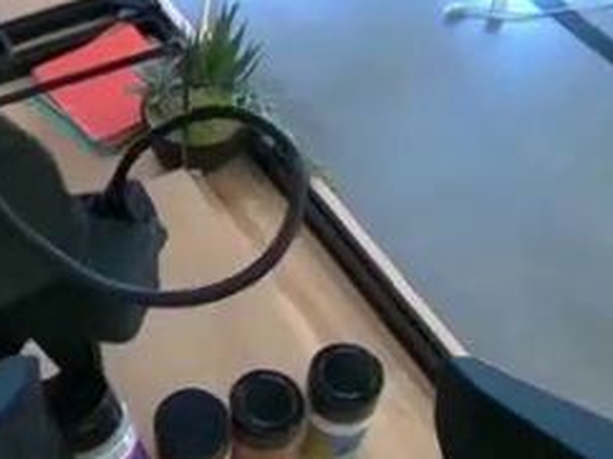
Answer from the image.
- Is it the spot at (172, 341) or the spot at (596, 266) that's farther from the camera?
- The spot at (596, 266)
- Between the spot at (276, 182) and the spot at (495, 56), which is nearer the lens?
- The spot at (276, 182)
- How far does the spot at (571, 346) lie from the point of view of this shot?
- 169 cm
- Checking: how far is the spot at (483, 165) from my camera right now?
- 200 cm
- Work out how far the spot at (495, 56) is from the spot at (483, 165).
- 42 cm
- Find the distance between the spot at (576, 278) and the camera.
- 180 cm
